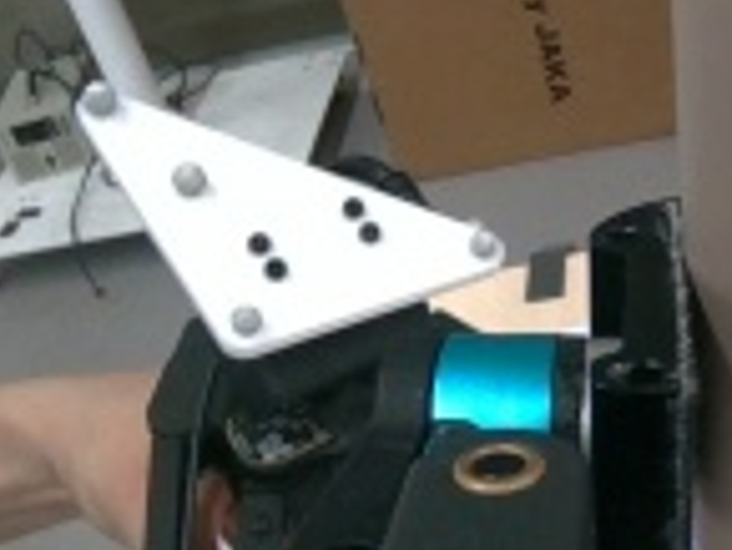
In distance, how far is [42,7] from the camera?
273.9 centimetres

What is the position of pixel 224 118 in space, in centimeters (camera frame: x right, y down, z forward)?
(-26.8, -31.9, 236.2)

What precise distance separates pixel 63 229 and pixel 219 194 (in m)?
1.97

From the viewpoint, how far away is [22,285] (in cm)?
216.2

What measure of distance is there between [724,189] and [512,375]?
0.02 metres

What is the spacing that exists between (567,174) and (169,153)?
5.698 feet

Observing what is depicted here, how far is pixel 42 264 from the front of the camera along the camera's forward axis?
2203mm

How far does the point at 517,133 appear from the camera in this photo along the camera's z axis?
6.471 ft

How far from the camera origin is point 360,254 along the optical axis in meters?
0.23

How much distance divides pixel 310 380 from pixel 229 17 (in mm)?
2652

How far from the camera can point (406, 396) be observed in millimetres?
89

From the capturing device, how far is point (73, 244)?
82.98 inches

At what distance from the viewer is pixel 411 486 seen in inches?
2.76

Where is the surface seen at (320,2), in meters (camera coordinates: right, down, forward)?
(-0.096, -0.662, 2.757)

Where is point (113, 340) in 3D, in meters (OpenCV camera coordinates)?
(-0.383, 0.103, 1.907)

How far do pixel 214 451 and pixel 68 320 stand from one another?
1780mm

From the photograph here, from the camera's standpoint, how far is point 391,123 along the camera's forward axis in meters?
2.00
